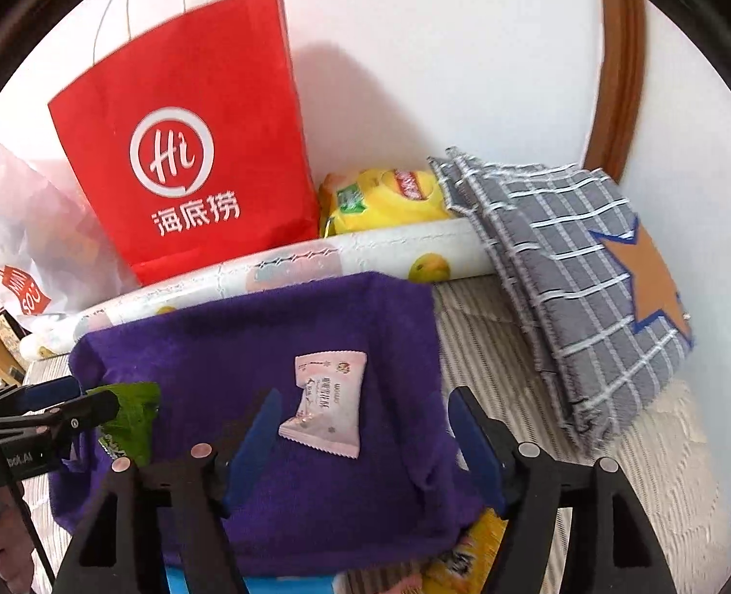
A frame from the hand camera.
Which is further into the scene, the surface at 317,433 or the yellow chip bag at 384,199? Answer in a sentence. Ranking the surface at 317,433 and the yellow chip bag at 384,199 by depth, the farther comes out as the yellow chip bag at 384,199.
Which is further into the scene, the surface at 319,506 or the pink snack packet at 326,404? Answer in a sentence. Ranking the surface at 319,506 and the pink snack packet at 326,404 by depth, the farther comes out as the pink snack packet at 326,404.
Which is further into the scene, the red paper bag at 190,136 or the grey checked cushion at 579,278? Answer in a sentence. Ranking the red paper bag at 190,136 and the grey checked cushion at 579,278 by depth, the farther comes out as the grey checked cushion.
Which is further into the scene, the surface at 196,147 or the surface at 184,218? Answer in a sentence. Ranking the surface at 196,147 and the surface at 184,218 by depth, the farther comes out as the surface at 184,218.
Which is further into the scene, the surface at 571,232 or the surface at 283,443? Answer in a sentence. Ranking the surface at 571,232 and the surface at 283,443 by depth, the farther comes out as the surface at 571,232.
